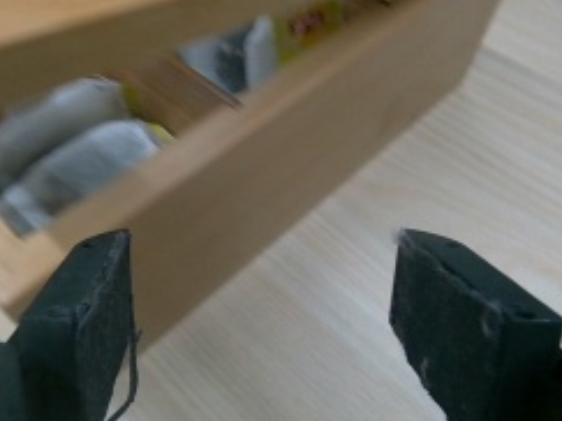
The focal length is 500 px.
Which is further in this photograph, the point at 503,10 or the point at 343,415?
the point at 503,10

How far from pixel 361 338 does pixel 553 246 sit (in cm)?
9.1

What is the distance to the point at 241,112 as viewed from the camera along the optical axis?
0.458ft

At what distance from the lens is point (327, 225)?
210mm

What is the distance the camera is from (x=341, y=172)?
0.694 ft

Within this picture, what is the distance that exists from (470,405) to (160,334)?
0.12 meters

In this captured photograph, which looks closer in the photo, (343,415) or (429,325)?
(429,325)

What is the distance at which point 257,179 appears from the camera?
0.517 feet

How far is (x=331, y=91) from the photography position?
0.524 feet

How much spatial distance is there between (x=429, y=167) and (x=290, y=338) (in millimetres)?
104

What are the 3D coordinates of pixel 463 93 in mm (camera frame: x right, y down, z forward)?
(89, -58, 264)

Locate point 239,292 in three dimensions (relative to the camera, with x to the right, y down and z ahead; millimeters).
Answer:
(-16, 31, 189)

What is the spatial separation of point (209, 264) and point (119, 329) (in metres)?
0.09

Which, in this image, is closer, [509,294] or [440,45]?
[509,294]

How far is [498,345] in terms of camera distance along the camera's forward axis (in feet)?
0.24

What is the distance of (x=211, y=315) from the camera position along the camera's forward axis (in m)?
0.18

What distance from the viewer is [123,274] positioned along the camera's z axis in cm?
8.5
